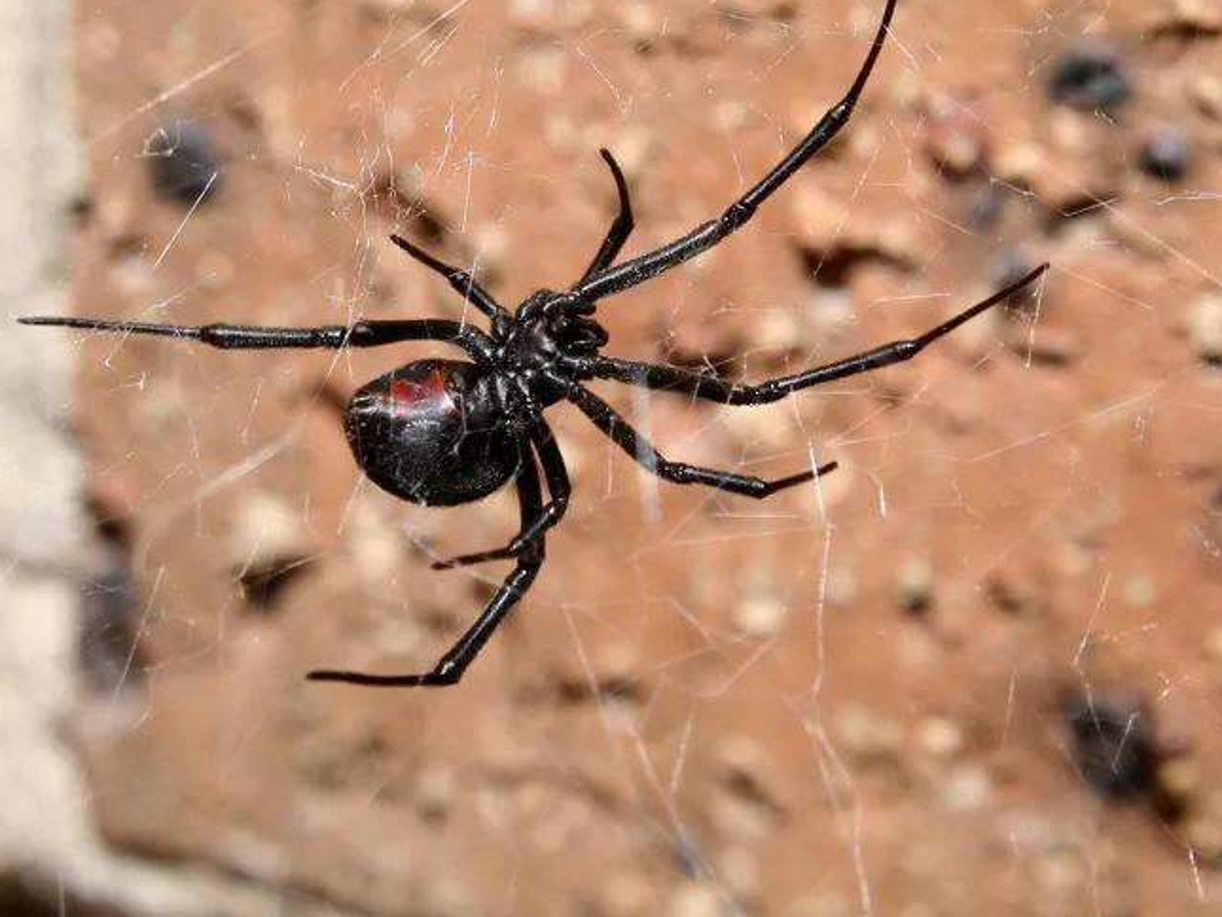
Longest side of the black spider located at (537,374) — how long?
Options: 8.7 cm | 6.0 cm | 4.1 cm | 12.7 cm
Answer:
4.1 cm
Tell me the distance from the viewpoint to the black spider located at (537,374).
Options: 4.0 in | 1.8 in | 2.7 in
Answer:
2.7 in
